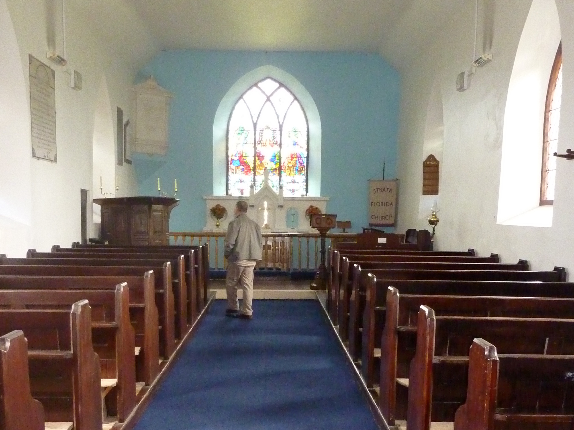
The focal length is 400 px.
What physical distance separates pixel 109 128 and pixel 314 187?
4.52 meters

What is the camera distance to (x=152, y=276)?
2.90m

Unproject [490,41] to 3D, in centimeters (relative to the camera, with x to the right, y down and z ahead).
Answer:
(244, -209, 484)

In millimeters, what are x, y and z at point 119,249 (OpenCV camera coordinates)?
(-1995, 410, 4722)

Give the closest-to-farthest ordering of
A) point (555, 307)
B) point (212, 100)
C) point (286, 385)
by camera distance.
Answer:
point (555, 307) < point (286, 385) < point (212, 100)

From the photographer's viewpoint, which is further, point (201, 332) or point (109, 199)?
point (109, 199)

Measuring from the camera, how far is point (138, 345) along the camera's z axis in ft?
9.71

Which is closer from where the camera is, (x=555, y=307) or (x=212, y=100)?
(x=555, y=307)

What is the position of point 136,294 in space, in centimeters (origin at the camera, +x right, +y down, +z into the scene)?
(-111, 59, 292)

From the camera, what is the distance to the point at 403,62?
8.22 meters

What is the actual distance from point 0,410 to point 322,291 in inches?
196

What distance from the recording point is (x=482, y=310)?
7.80ft

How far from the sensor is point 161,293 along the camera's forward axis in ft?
11.0

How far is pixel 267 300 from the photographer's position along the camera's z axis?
5.86m

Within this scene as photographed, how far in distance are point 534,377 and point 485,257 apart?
10.9 feet

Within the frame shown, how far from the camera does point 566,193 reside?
3.37m

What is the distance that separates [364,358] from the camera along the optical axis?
9.85 ft

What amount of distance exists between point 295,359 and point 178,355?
1073 millimetres

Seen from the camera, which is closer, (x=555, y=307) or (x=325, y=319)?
(x=555, y=307)

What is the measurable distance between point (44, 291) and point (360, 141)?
7685 mm

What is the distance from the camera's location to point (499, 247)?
4.42 metres

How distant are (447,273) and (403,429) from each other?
4.79 ft

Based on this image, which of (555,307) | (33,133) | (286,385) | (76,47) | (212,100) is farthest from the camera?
(212,100)
